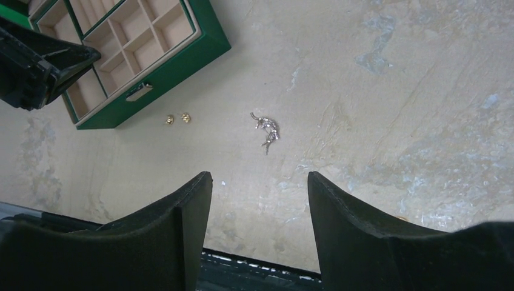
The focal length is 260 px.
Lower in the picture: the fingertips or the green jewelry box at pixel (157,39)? the fingertips
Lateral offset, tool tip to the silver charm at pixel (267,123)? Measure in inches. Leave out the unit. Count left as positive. -0.3
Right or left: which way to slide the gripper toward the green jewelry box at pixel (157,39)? left
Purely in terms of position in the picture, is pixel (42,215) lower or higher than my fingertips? lower
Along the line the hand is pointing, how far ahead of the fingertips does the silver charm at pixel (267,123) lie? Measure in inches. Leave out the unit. 5.6
